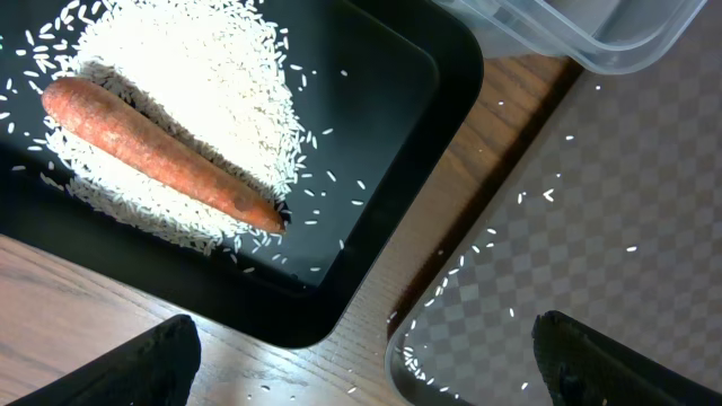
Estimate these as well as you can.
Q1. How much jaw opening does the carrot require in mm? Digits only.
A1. 22

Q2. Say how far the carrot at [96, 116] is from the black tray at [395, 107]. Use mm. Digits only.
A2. 148

